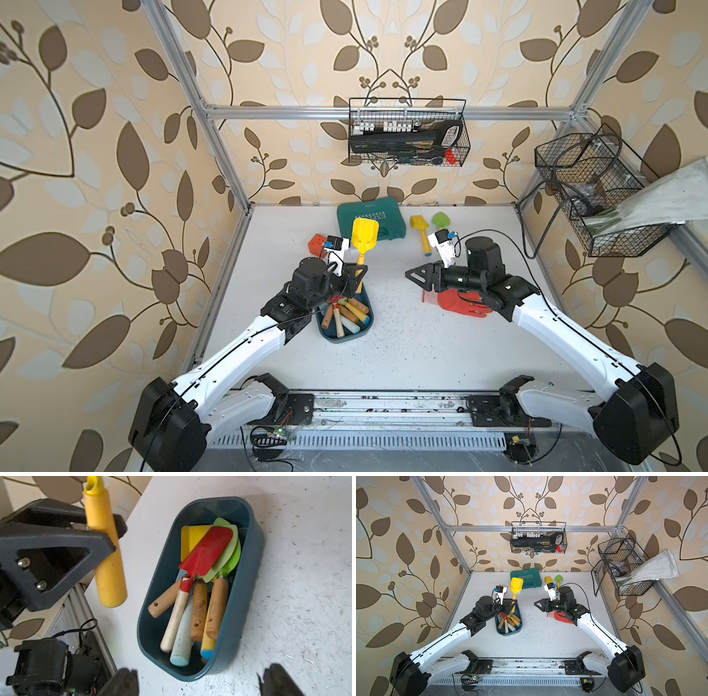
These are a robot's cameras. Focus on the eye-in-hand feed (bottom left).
Estimate depth: the storage box at (250, 565). In inches, please. Use a full sentence.
Answer: The storage box at (250, 565) sits 12.5 in from the camera.
I need to know which of point (10, 479) and point (201, 578) is farther from the camera. Use a full sentence.
Answer: For point (10, 479) versus point (201, 578), the deeper object is point (10, 479).
Is point (75, 675) less than 50 in from the camera?
Answer: yep
For the log: distance between point (231, 508) and the storage box at (250, 565) (inches)? Use a full sentence.
Answer: A straight line from point (231, 508) to the storage box at (250, 565) would be 3.6 in long.
Find the distance between point (231, 508) and the camera. In inches, please. Use a full sentence.
Answer: Along the camera's viewing axis, point (231, 508) is 13.8 in out.
So how far away from us is point (167, 613) in this picture (inches)? Use a full sentence.
Answer: Along the camera's viewing axis, point (167, 613) is 16.6 in out.
Need depth of point (40, 685) from the camera. In inches, please. Use a full sentence.
Answer: The distance between the lens and point (40, 685) is 17.8 in.
